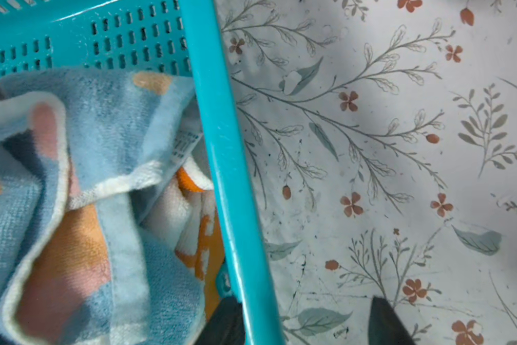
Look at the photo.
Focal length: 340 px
Operator: Does the end effector need a leftward or rightward shift to align with the teal basket at pixel <221, 88>?
A: left
B: right
Robot: A
Operator: How far ahead of the fingertips, along the gripper's axis, is the teal basket at pixel <221, 88>?
A: 0.053 meters
B: 0.024 meters
C: 0.011 meters
Robot: A
